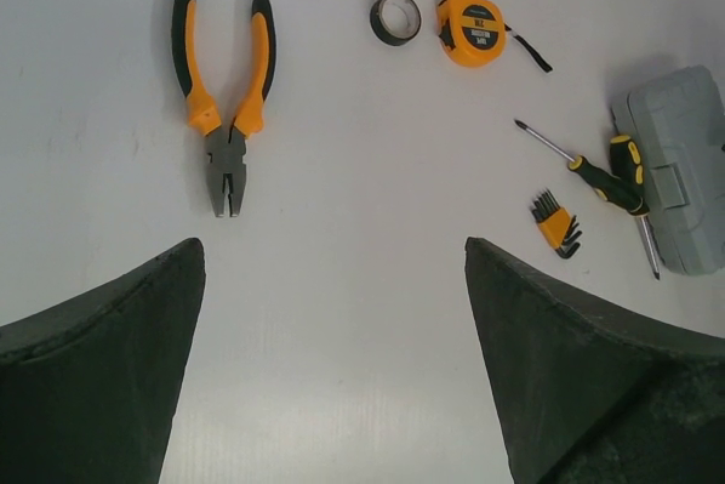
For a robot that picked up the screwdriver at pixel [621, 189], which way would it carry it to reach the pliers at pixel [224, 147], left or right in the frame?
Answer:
left
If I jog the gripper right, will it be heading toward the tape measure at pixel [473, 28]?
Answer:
yes
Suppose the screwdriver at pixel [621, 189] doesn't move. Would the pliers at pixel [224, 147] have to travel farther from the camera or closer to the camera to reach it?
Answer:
farther
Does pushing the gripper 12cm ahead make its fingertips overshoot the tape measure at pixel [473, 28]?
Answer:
no
